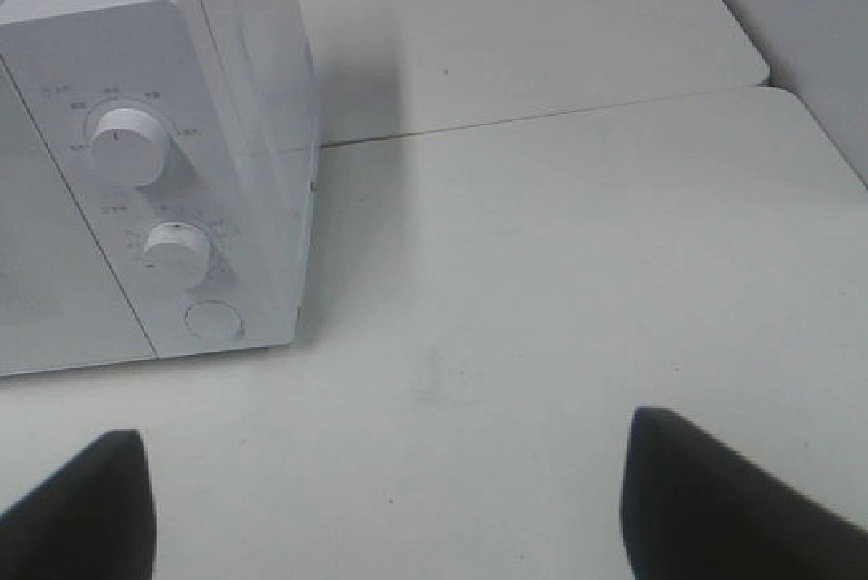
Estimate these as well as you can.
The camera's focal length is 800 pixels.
How far do I need to slide sideways to line up with the round button seen at column 130, row 143? I need it in cm. Use signs: + is left.

11.1

how far do the fingers have to go forward to get to the round button seen at column 130, row 143
I need it in cm.

28.8

